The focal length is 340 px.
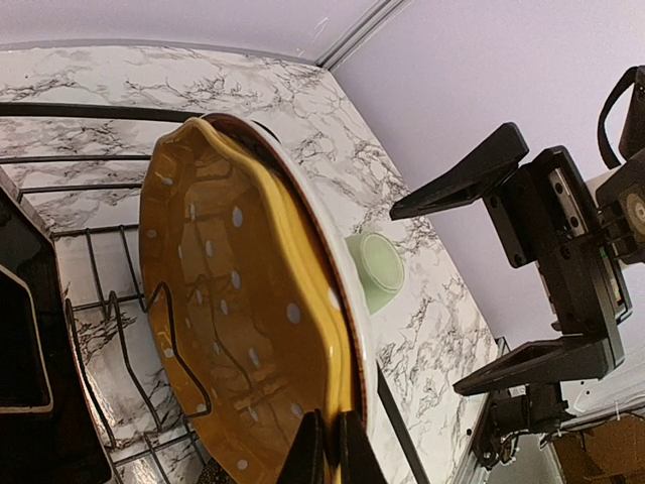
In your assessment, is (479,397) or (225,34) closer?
(225,34)

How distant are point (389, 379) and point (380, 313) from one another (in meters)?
0.09

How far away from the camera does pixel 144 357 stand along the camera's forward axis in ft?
0.71

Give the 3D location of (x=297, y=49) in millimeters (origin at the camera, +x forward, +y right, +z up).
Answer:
(602, -62, 399)

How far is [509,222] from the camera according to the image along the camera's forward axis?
0.19 meters

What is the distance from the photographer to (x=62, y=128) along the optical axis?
9.21 inches

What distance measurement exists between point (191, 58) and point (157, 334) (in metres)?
0.37

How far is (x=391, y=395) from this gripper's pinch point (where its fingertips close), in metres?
0.31

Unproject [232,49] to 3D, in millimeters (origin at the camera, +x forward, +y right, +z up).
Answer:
(486, -160, 332)

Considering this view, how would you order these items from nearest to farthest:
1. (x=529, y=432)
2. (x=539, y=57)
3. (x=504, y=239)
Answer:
(x=504, y=239) → (x=529, y=432) → (x=539, y=57)

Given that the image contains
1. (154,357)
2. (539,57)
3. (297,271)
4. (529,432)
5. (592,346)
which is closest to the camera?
(297,271)

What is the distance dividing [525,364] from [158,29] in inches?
21.40

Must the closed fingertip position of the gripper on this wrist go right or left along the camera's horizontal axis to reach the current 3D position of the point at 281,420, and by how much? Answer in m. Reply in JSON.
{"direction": "left", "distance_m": 0.023}

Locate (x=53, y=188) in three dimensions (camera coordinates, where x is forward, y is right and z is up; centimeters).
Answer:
(21.4, -22.5, 5.0)

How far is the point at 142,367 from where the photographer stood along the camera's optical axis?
214 millimetres

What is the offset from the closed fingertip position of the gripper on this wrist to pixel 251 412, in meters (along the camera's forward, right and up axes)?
(0.068, -0.041, -0.032)

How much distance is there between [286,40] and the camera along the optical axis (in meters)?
0.56

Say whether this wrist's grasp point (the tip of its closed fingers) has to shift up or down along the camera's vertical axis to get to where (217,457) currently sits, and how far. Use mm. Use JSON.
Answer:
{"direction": "down", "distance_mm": 76}

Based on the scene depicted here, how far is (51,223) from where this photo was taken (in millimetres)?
204

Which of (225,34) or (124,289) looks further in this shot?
(225,34)

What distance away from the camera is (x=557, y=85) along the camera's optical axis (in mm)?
460

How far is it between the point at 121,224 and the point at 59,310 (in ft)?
0.38

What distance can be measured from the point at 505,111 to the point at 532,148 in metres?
0.08

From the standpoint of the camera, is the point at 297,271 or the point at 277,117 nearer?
the point at 297,271

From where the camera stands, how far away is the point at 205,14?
394mm

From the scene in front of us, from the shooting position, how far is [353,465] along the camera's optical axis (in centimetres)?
6.4

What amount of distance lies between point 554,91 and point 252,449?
666 millimetres
